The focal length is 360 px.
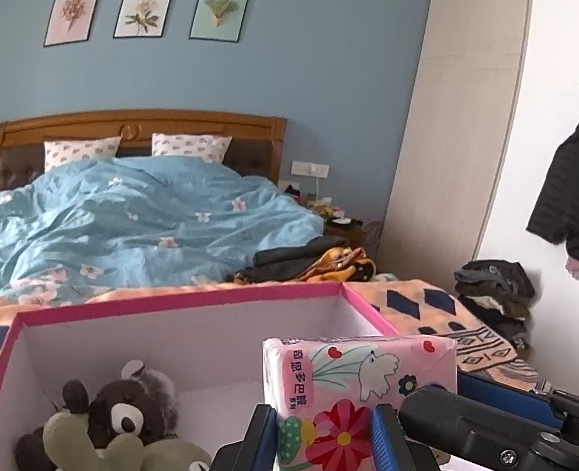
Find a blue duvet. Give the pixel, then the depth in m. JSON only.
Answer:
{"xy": [120, 227], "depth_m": 1.048}

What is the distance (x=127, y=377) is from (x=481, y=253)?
183.0 cm

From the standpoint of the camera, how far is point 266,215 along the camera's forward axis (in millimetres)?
1419

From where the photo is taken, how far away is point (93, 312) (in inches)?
9.63

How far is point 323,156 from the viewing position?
2268 mm

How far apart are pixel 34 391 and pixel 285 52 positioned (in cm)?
216.9

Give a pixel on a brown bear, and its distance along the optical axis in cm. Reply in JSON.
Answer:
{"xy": [125, 414], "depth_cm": 20.6}

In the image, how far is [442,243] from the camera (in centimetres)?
195.3

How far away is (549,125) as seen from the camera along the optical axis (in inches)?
52.01

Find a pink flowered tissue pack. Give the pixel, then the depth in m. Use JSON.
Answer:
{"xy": [359, 373], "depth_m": 0.111}

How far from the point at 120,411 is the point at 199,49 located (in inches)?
82.51

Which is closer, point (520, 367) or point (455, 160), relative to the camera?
point (520, 367)

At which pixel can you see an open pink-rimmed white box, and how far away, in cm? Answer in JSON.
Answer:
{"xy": [184, 303], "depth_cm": 27.5}

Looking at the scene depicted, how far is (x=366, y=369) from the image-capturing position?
0.112m

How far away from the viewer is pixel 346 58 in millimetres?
2091

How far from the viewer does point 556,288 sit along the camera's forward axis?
1.252 m

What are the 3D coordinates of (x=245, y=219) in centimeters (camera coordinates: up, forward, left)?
(6.5, 138.9, 17.1)

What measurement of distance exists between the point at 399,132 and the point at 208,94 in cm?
126.3

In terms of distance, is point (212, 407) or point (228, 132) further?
point (228, 132)

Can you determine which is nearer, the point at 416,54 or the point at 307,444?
the point at 307,444

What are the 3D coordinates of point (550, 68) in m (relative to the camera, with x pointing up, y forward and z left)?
(0.927, 1.295, -1.199)
